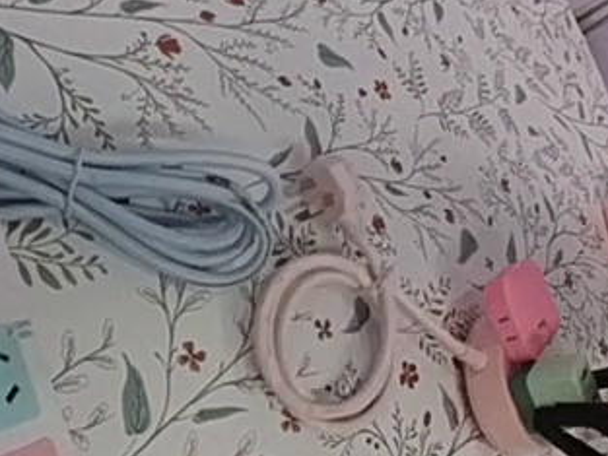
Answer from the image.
Q: What's the distance to the spot at pixel <315, 375> from the camera position (mm)? Return JSON.
A: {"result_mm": 338}
Q: Quick one: depth of the spot at pixel <317, 423> (mm)? Return JSON.
A: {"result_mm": 327}
Q: How far away does the spot at pixel <78, 167> sit from the point where this was shot (mm)? Return JSON.
A: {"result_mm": 257}
Q: Tell me the distance between the camera and the spot at pixel <12, 140>. Use mm. Return JSON.
A: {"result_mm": 239}
Q: Does the spot at pixel <51, 243> appear closer to the camera than the spot at pixel <540, 45> in this picture? Return JSON.
A: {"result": true}
